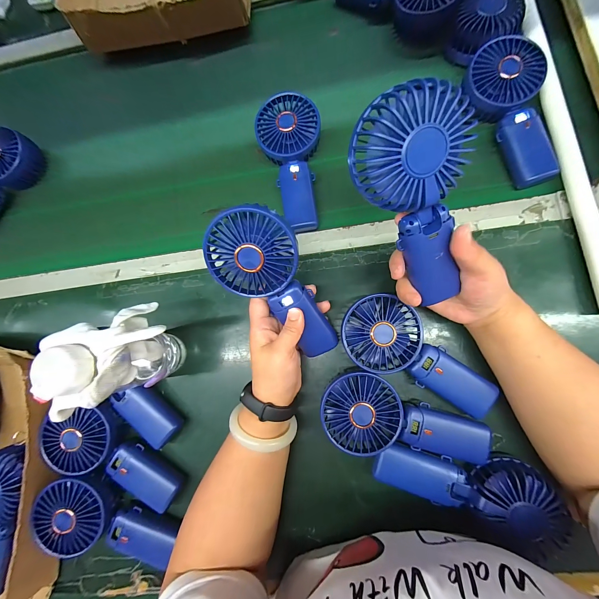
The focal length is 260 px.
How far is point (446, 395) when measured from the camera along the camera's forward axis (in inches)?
11.49

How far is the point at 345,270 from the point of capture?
13.77 inches

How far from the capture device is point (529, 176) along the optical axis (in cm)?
32.4

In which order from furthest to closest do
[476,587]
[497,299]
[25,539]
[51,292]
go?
[51,292]
[25,539]
[497,299]
[476,587]

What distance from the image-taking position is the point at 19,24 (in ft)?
1.721

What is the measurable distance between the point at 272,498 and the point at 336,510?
0.300 ft

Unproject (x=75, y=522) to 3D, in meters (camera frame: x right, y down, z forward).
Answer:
(-0.262, 0.260, 0.309)

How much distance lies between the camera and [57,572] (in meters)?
0.338

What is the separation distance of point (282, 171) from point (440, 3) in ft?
0.976

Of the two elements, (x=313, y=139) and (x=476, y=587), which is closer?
(x=476, y=587)

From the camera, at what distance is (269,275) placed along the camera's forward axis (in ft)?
0.848

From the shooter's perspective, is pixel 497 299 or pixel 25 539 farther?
pixel 25 539

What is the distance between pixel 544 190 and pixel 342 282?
0.281 meters

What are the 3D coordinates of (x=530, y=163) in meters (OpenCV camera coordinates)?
(0.284, -0.167, 0.325)

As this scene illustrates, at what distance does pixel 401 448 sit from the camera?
0.977 ft

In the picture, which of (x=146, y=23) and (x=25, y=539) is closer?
(x=25, y=539)

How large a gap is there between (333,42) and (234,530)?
2.135 feet

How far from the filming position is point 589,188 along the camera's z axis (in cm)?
30.3

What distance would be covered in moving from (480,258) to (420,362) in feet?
0.424

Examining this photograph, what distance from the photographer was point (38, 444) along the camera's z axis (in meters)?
0.315

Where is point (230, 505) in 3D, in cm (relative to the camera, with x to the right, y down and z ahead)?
(-6.8, 20.2, 26.0)

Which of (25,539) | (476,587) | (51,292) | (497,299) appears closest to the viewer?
(476,587)

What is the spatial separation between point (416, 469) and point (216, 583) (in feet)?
0.725
